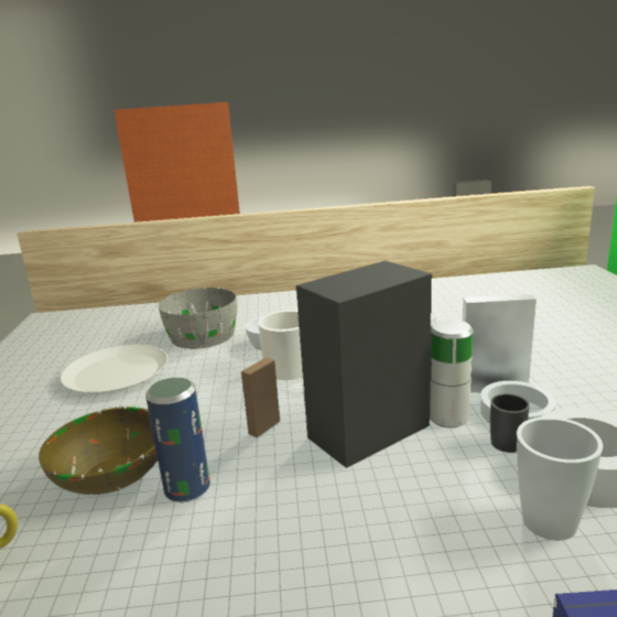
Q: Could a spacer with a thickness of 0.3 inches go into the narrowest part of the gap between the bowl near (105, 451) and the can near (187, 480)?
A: no
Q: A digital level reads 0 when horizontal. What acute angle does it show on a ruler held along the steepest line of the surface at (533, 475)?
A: about 85°
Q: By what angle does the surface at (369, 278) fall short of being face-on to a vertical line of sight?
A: about 0°
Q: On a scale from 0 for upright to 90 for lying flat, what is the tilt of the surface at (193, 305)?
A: about 10°
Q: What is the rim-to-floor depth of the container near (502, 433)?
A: about 2.1 inches
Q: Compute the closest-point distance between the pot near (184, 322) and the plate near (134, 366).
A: about 1.4 inches
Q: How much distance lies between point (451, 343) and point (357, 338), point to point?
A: about 5.3 inches
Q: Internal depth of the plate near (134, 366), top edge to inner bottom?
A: about 0.4 inches
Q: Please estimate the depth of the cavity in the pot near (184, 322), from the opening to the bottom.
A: about 2.7 inches
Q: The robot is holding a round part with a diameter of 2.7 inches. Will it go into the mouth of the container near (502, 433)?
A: no
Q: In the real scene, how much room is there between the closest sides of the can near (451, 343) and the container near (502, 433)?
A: about 1.4 inches
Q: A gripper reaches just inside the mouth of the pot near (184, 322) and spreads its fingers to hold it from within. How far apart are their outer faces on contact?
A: about 5.6 inches
